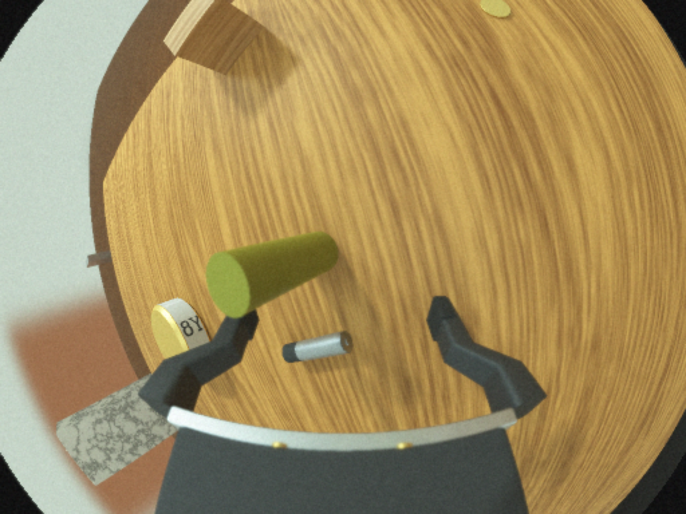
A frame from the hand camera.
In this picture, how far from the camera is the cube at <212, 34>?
The depth at the cube at <212, 34> is 4 inches.
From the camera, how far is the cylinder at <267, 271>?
The photo places the cylinder at <267, 271> at a depth of 3 inches.
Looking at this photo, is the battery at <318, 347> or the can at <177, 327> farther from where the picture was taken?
Between the battery at <318, 347> and the can at <177, 327>, the more distant from the lens is the can.
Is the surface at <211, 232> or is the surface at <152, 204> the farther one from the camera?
Checking the surface at <211, 232> against the surface at <152, 204>, the farther from the camera turns out to be the surface at <152, 204>.
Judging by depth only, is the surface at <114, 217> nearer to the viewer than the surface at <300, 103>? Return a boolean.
False
